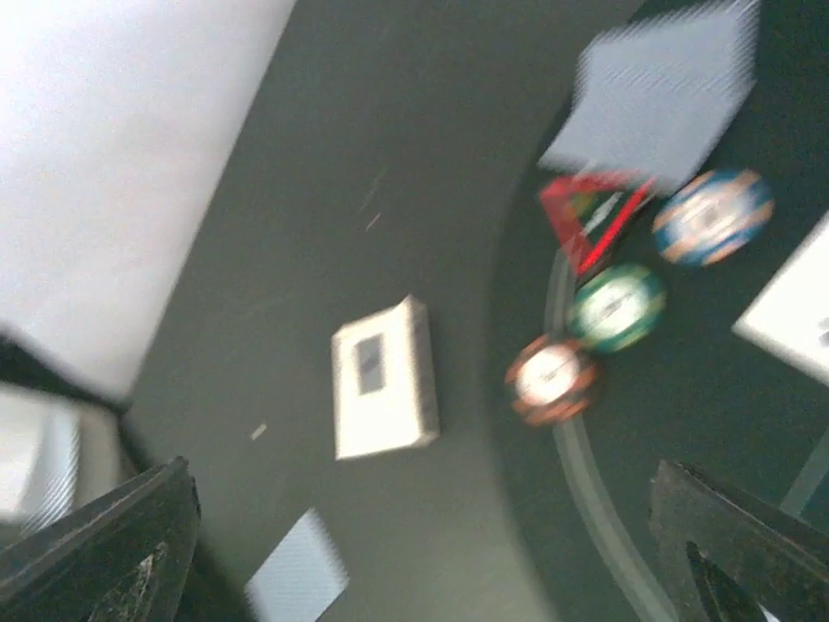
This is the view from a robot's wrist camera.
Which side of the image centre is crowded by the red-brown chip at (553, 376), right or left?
right
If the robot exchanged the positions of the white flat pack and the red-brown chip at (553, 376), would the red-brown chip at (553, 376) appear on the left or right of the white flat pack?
left
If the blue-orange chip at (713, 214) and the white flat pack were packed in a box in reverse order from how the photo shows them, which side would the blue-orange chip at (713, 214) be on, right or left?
left
